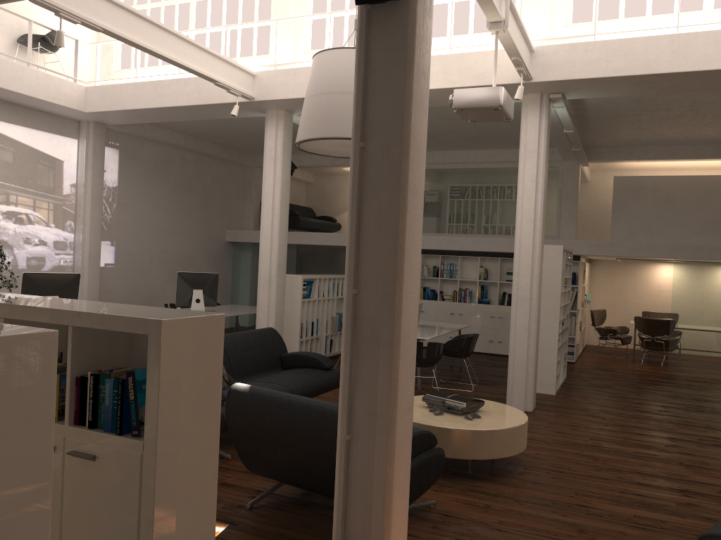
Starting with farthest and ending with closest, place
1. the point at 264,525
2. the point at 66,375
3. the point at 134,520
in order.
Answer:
1. the point at 264,525
2. the point at 66,375
3. the point at 134,520

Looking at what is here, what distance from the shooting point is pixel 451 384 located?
1181 centimetres

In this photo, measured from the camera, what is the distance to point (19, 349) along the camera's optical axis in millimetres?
2452

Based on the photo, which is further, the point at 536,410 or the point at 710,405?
the point at 710,405

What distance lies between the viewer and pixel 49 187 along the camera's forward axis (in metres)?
13.0

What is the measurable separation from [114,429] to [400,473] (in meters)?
1.83

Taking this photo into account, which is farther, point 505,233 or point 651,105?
point 505,233

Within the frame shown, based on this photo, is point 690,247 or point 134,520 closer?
point 134,520

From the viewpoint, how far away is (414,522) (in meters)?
5.44

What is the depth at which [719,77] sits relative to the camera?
8.54 m

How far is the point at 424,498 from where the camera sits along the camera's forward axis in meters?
6.00

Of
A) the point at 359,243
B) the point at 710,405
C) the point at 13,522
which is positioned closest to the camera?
the point at 13,522

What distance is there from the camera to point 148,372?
3.22 m

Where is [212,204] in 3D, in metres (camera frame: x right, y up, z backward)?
(-4.28, 1.90, -18.04)

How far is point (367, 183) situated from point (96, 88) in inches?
412

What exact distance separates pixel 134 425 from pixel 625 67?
8033 millimetres

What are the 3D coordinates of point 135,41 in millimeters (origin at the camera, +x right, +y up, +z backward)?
(-3001, 3057, -8330)

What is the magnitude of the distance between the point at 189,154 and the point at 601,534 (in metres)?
14.5

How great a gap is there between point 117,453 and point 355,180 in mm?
2136

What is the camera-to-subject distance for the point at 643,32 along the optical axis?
8648 mm

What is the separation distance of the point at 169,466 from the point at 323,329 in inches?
402

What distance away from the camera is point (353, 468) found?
4.06 m

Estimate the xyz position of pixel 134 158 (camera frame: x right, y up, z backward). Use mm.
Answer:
(-5483, 2712, -15172)
